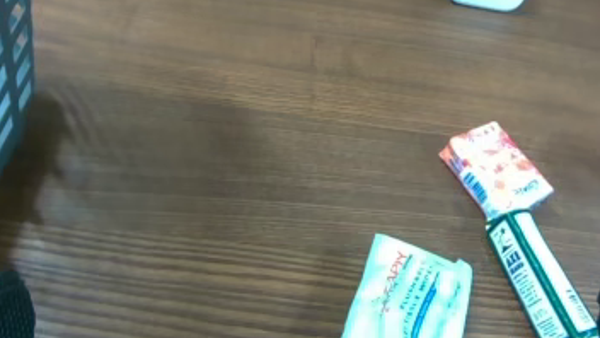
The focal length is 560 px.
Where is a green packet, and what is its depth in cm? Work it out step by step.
Position in the image: (561, 321)
Endpoints: (518, 296), (564, 273)
Size in pixels = √((564 − 518)² + (296 − 273)²) = 51 px
Actual size ≈ 3.4 cm
Depth = focal length × actual size ÷ size in pixels = 560 × 3.4 ÷ 51 = 37.3 cm
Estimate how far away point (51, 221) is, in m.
0.35
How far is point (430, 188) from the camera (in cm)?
43.6
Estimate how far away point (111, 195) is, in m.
0.37
